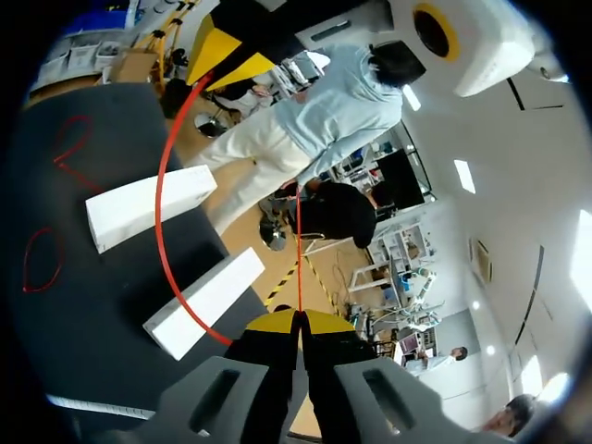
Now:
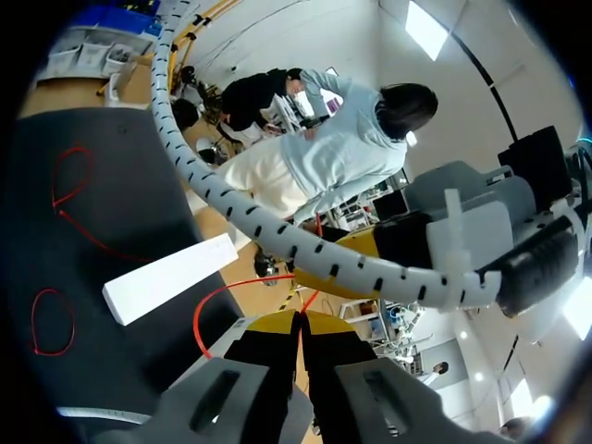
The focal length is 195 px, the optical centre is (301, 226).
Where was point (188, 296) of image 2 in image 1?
[172, 231]
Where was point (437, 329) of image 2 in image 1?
[448, 296]
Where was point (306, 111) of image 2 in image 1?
[301, 77]
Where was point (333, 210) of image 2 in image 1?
[335, 169]
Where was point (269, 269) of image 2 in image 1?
[275, 234]
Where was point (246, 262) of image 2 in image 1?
[250, 227]
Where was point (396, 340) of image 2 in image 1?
[408, 307]
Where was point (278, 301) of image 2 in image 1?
[286, 266]
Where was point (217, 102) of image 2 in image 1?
hidden
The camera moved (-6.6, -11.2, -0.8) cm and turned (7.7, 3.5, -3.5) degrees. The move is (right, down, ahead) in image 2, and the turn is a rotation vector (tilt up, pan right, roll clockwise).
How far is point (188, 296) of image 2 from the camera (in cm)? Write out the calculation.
In image 1: (172, 231)
Lens distortion: too large to triangulate
Estimated depth ≈ 35.6 cm
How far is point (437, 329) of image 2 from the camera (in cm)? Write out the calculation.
In image 1: (448, 296)
Lens distortion: too large to triangulate
Estimated depth ≈ 395.3 cm
